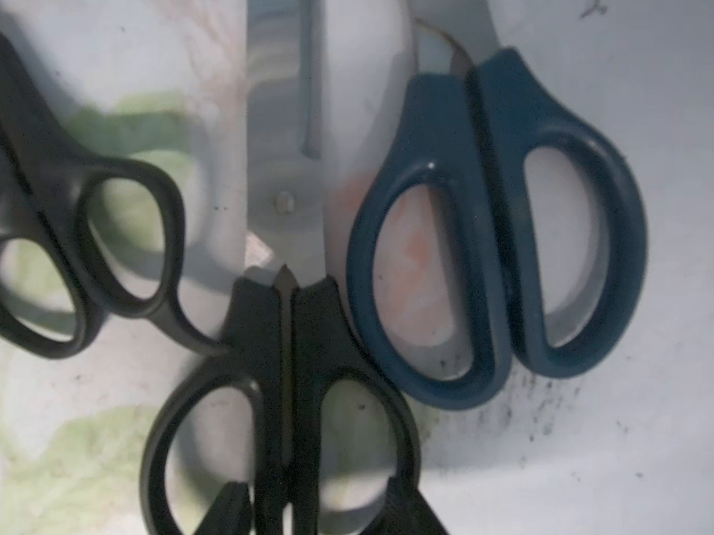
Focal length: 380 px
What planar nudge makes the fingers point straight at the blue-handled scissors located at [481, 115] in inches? 1.4 in to the right, then 3.1 in up.
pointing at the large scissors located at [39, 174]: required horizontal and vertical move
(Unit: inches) 2.2 in to the left, then 2.7 in up.
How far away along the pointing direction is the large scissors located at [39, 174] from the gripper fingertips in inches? 0.7 in.
